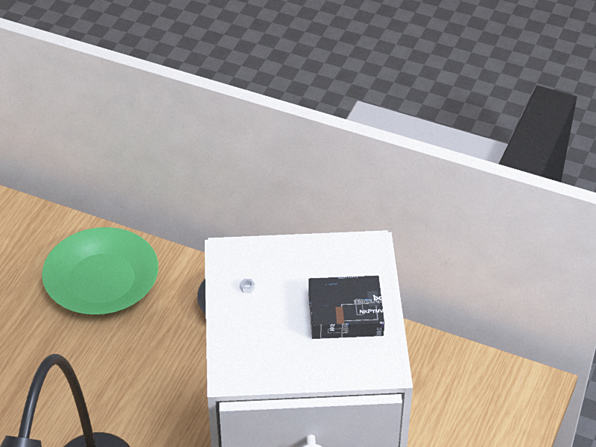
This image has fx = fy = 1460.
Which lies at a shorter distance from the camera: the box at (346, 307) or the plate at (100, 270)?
The box
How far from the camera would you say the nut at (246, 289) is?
~173 cm
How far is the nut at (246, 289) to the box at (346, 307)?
~12 cm
